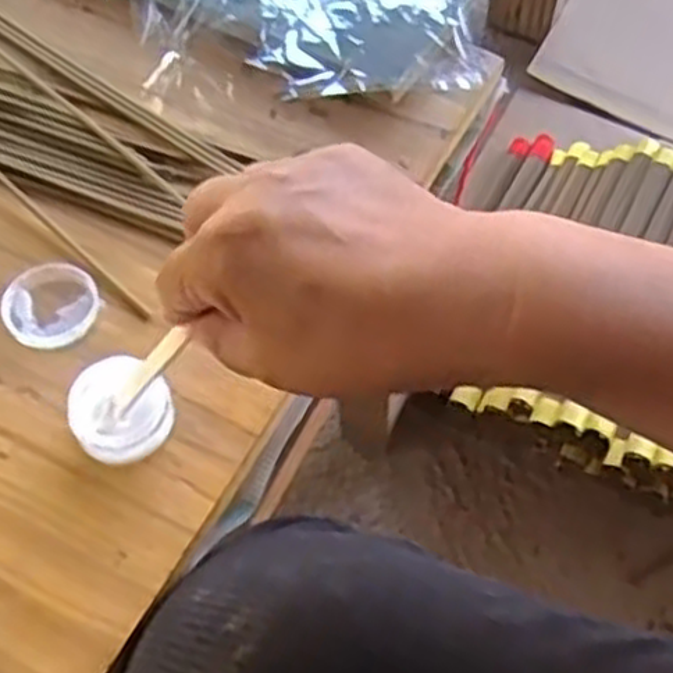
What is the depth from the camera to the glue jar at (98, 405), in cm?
37.8
